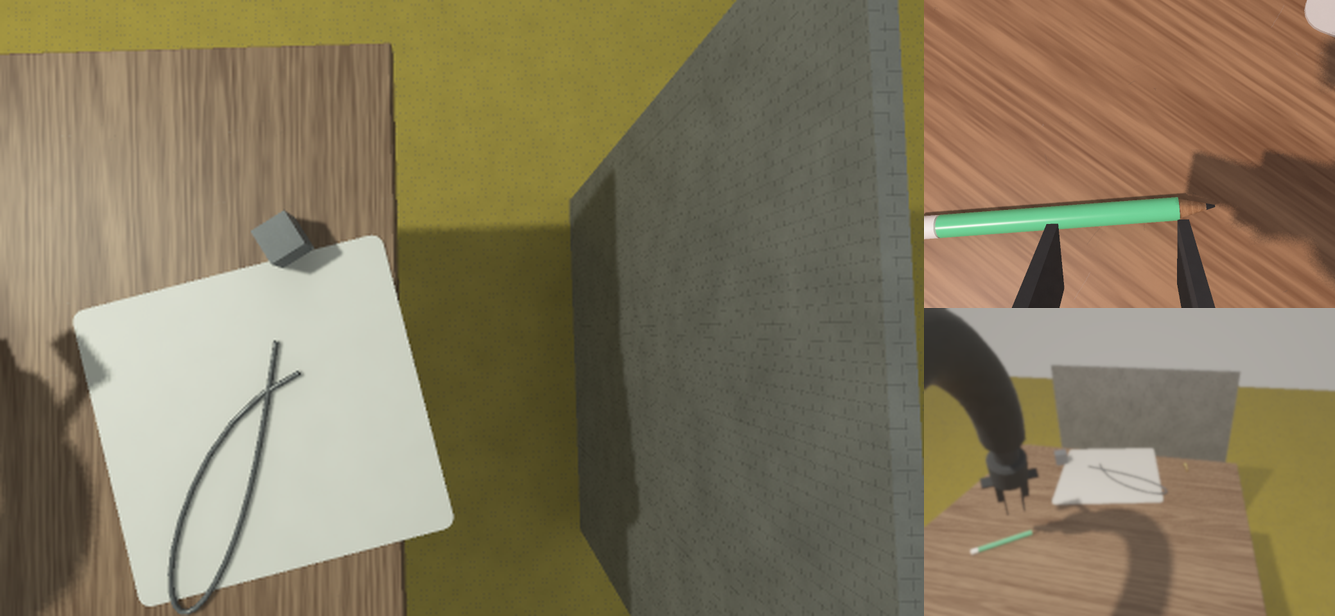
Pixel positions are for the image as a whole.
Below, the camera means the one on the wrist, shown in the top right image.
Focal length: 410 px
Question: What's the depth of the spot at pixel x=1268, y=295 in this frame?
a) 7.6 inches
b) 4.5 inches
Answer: a

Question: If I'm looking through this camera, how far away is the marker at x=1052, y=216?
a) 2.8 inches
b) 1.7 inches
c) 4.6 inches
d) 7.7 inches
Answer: d

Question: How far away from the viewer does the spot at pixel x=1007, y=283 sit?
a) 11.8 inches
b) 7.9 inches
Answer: b

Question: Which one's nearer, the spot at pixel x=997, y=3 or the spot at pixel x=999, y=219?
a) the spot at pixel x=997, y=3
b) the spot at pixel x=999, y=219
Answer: b

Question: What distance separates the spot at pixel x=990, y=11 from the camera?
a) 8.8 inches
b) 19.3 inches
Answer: a

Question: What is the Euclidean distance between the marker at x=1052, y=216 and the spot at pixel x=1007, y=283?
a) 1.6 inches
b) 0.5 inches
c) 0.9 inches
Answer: a

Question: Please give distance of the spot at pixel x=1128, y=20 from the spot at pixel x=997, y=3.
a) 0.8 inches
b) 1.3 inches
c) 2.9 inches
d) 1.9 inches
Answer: c

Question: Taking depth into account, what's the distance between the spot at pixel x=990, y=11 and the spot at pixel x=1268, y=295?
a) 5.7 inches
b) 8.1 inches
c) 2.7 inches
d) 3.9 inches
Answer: b

